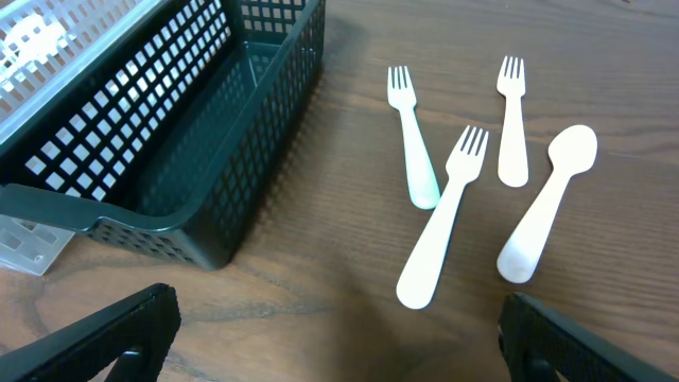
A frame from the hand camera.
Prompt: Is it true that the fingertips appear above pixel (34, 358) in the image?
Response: yes

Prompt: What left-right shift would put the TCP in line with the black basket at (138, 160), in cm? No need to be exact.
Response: left by 16

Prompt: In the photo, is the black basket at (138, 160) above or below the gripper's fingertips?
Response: above

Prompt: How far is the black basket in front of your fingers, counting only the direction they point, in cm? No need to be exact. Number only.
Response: 19

